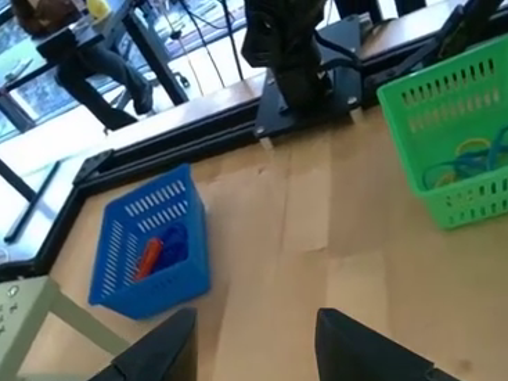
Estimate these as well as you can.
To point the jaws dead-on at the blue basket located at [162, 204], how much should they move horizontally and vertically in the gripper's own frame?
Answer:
0.072 meters to the left / 0.073 meters down
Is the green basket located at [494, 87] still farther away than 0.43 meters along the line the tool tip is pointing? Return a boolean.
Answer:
False
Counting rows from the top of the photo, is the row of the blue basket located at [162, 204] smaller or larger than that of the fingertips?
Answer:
Smaller
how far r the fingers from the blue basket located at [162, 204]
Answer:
Around 0.428 meters
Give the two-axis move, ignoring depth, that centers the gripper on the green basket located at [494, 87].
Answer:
0.235 meters to the right / 0.057 meters up
